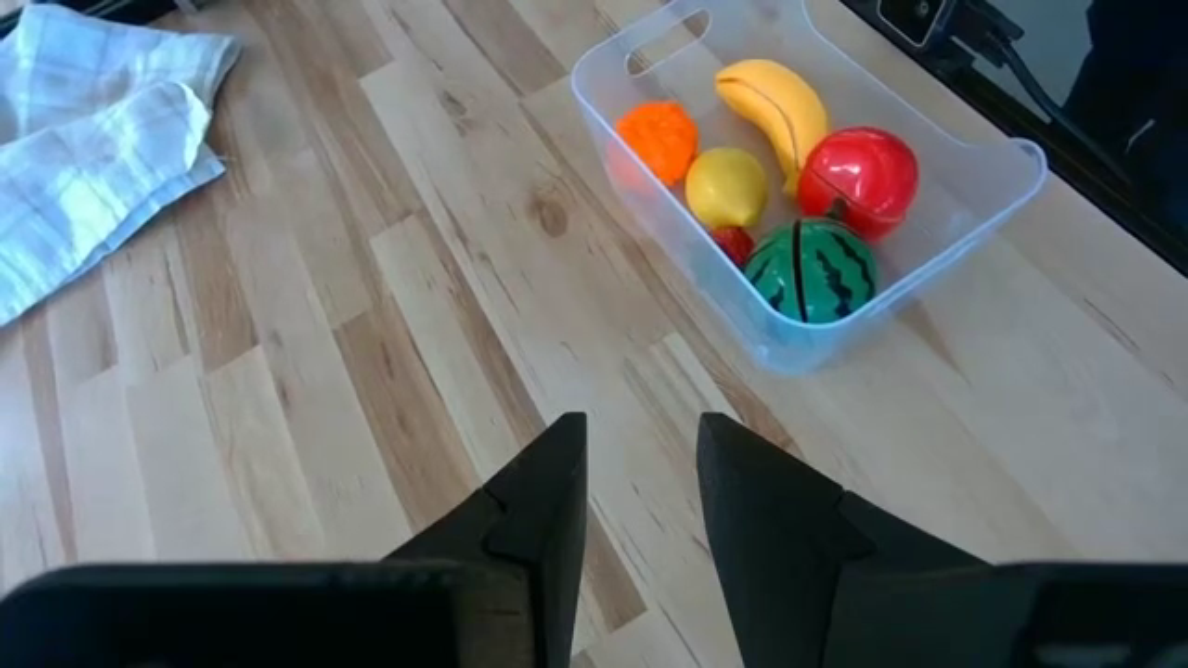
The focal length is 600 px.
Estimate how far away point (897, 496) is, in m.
0.28
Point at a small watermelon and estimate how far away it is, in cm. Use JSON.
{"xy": [810, 268], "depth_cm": 27.7}
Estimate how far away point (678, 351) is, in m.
0.32
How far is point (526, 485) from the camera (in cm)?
7.5
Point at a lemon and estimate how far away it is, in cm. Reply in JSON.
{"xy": [728, 179], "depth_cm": 31.3}
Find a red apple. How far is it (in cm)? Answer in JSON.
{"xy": [860, 177], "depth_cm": 29.7}
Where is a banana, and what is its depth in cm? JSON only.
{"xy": [765, 91], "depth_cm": 33.4}
